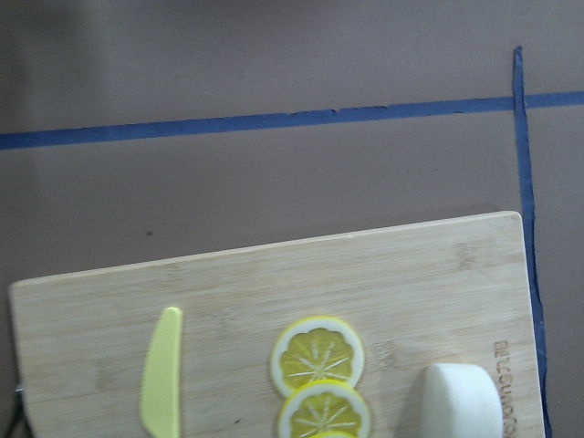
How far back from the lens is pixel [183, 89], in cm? 27.7 centimeters
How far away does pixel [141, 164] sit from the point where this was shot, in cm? 27.4 centimeters
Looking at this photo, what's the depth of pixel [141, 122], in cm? 27.4 centimeters
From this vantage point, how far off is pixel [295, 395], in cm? 26.2 centimeters
